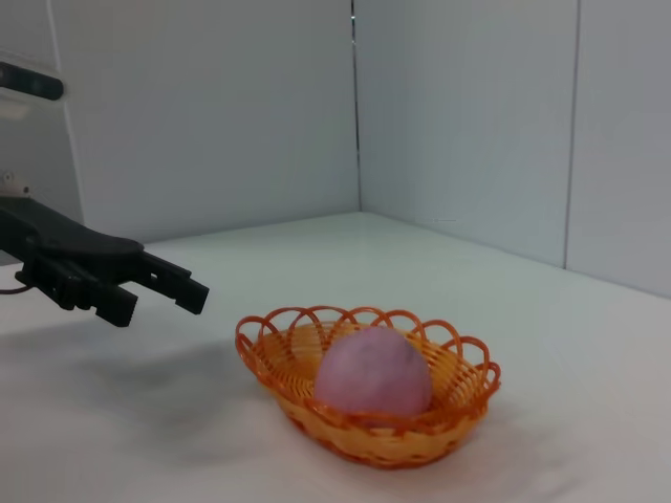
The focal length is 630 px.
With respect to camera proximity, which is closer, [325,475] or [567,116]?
[325,475]

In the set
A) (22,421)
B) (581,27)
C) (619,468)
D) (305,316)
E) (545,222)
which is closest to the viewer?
(619,468)

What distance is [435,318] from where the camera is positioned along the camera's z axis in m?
0.532

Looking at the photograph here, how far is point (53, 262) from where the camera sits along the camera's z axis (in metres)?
0.385

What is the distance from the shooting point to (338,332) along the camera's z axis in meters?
0.440

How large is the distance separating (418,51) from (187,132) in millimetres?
311

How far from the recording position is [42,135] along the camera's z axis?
88.9 centimetres

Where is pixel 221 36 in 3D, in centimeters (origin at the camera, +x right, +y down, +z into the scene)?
(-15.3, -27.7, 81.5)

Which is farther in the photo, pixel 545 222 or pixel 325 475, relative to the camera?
pixel 545 222

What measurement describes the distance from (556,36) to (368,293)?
30.7 centimetres

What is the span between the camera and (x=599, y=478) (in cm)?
31.8

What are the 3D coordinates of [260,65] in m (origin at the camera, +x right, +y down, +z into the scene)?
(-0.108, -0.250, 0.846)

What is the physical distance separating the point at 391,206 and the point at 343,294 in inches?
12.64

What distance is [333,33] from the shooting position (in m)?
0.883

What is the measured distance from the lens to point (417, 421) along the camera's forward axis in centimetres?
30.5

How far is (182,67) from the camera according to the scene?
2.631 ft

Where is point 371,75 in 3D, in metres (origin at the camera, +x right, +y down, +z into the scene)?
(0.041, -0.247, 0.886)

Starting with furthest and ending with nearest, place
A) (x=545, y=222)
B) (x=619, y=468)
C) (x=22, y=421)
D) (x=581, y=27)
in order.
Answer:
(x=545, y=222) → (x=581, y=27) → (x=22, y=421) → (x=619, y=468)

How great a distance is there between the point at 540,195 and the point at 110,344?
440 millimetres

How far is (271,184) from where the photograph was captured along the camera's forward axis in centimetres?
88.9

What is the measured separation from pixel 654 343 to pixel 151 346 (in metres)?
0.379

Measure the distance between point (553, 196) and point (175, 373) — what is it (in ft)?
1.353
